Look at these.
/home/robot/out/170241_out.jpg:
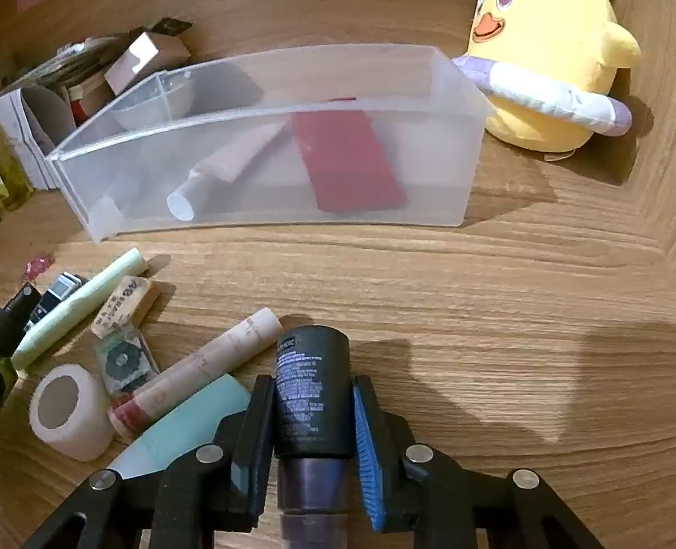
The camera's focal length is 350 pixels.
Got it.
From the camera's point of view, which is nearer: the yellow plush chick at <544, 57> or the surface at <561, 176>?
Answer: the yellow plush chick at <544, 57>
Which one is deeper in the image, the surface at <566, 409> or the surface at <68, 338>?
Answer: the surface at <68, 338>
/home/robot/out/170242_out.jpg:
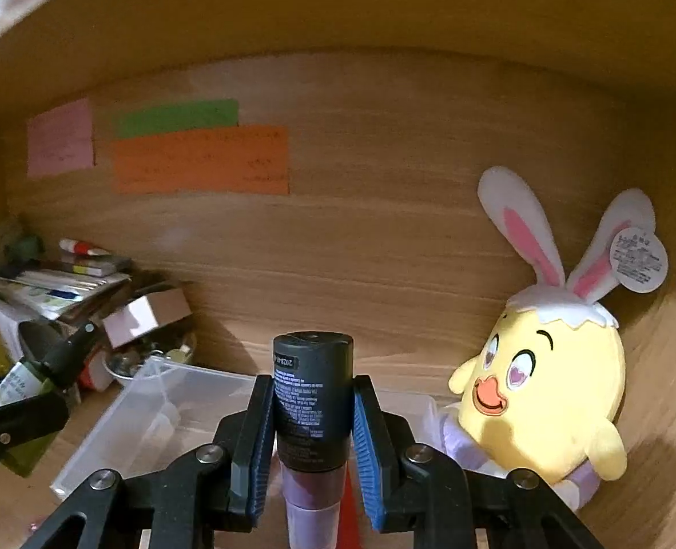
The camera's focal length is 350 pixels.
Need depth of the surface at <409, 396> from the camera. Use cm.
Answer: about 27.5 centimeters
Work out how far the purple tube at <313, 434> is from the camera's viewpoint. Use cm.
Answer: about 9.8 centimeters
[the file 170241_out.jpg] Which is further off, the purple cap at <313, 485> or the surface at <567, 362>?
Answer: the surface at <567, 362>
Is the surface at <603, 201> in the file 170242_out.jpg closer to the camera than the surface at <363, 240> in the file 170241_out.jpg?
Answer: no
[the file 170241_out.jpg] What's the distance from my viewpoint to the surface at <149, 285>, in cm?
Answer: about 16.6 centimeters
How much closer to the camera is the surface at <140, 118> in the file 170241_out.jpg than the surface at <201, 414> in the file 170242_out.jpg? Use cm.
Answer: 5.7 centimeters
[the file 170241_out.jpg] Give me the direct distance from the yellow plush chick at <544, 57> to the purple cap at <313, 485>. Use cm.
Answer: about 26.5 centimeters
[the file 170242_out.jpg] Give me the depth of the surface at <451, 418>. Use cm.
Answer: about 26.3 centimeters
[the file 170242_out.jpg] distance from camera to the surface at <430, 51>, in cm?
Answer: about 23.9 centimeters
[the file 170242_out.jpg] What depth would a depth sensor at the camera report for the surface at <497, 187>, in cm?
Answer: about 26.4 centimeters
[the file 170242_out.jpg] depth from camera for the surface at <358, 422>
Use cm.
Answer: about 9.8 centimeters
